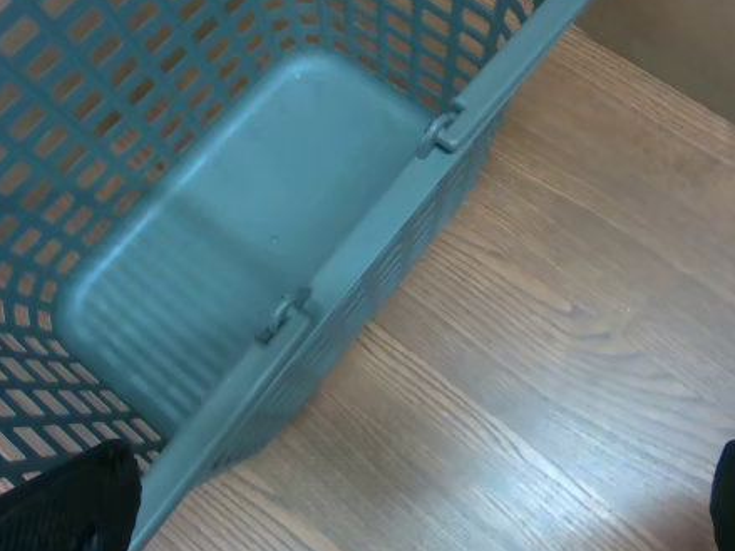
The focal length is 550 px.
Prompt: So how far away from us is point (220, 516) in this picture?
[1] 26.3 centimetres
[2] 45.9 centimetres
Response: 2

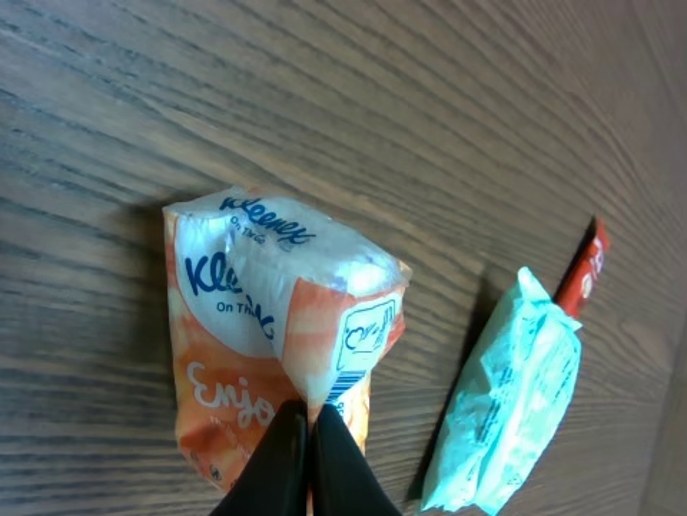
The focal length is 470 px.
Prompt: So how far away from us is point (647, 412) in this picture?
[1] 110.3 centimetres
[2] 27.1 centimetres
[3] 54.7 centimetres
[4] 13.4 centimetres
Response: 3

